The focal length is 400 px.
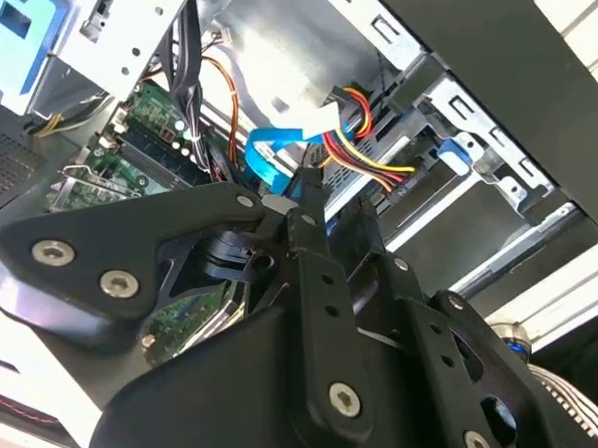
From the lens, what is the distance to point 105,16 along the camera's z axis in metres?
0.164

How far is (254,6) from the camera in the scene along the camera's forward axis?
0.301 metres

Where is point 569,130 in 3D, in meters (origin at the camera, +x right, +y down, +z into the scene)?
(0.115, -0.040, 0.167)

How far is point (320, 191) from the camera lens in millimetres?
142

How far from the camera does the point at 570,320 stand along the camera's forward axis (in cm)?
46.0

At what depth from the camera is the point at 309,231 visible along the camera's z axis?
0.112 m

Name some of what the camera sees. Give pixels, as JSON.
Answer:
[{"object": "blue wire", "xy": [254, 157]}]

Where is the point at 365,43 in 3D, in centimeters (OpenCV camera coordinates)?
(5.2, -14.1, 31.2)

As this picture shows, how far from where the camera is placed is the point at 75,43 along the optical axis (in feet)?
0.552

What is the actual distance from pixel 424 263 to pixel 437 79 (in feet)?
0.526

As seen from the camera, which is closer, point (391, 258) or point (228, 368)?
point (228, 368)

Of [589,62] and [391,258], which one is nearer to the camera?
[391,258]

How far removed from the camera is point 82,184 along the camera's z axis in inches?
14.49

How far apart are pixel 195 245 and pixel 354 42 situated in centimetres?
26.4

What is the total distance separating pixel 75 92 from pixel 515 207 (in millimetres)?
246

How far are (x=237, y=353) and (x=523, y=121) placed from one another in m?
0.157

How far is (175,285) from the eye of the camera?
0.097 m

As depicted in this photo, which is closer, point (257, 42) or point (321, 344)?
point (321, 344)
